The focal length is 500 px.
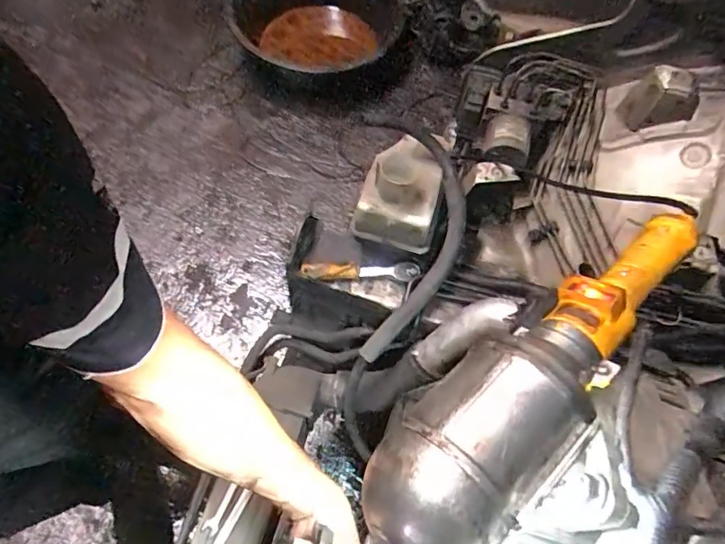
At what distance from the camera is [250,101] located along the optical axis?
1.594 metres

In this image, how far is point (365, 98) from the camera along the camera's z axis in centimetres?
147.9

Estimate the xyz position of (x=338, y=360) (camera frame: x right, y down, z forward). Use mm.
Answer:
(-42, 153, 859)

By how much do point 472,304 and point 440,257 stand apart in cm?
8.4

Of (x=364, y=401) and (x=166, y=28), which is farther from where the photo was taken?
(x=166, y=28)

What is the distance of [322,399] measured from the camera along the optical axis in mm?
793

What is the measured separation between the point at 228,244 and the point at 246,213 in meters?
0.112

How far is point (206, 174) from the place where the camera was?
1.518 metres

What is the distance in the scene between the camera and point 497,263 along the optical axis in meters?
0.792

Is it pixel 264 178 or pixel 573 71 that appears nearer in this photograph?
pixel 573 71

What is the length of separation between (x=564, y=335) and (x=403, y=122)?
1.242 metres

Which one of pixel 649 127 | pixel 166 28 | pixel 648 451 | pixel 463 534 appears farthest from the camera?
pixel 166 28

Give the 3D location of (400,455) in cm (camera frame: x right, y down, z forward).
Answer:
(1.9, 9.0, 24.5)

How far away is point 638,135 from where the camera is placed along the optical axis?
687 mm

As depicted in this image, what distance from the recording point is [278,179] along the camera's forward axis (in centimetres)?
150.7

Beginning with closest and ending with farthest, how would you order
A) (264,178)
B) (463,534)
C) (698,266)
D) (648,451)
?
1. (463,534)
2. (648,451)
3. (698,266)
4. (264,178)

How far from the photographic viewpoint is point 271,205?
147.6cm

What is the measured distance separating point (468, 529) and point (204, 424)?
0.293m

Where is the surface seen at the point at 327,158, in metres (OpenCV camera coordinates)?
(-0.106, -0.344, 1.517)

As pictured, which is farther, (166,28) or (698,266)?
(166,28)

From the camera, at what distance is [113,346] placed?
13.67 inches

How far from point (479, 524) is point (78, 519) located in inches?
48.14

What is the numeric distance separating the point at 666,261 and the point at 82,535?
1.293 m
